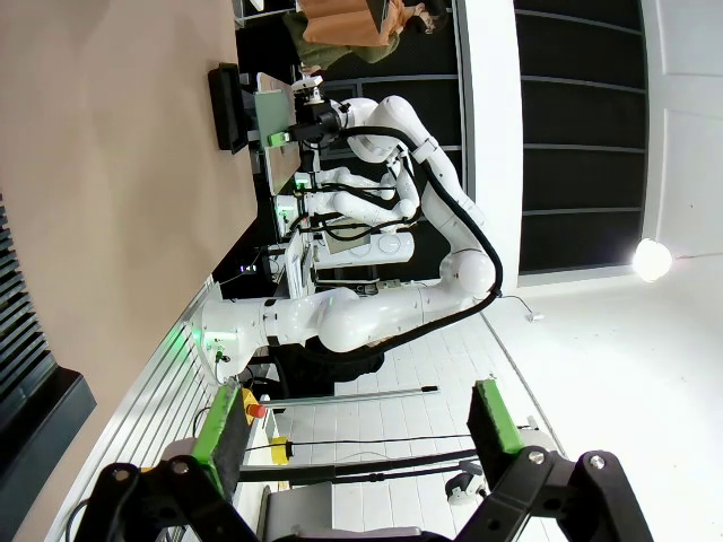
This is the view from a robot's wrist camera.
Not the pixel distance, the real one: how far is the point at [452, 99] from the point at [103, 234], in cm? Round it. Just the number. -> 475
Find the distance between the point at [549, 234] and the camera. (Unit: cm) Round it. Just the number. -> 501
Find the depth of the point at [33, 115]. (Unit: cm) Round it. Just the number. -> 24
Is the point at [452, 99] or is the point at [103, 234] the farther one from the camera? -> point at [452, 99]
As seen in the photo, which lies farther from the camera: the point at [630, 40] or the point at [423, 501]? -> point at [630, 40]
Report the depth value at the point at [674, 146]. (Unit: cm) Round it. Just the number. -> 397
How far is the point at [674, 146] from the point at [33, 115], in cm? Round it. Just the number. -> 590
